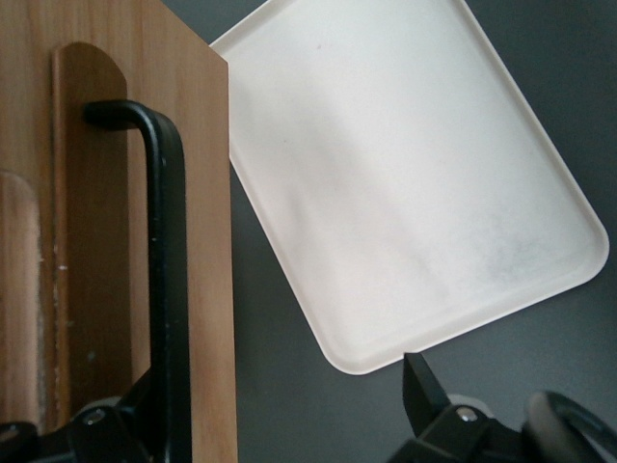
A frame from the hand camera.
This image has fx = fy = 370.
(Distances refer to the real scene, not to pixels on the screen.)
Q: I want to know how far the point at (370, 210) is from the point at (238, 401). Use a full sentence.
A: Taking depth into account, the point at (370, 210) and the point at (238, 401) are 10.2 in apart.
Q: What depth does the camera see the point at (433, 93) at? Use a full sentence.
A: In this image, the depth of the point at (433, 93) is roughly 13.8 in.
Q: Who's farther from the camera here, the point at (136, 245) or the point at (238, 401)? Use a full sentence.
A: Ranking the point at (136, 245) and the point at (238, 401) by depth, the farther comes out as the point at (238, 401).
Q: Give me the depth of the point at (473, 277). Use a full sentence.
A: In camera coordinates, the point at (473, 277) has a depth of 13.5 in.
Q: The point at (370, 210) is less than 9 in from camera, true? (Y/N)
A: N
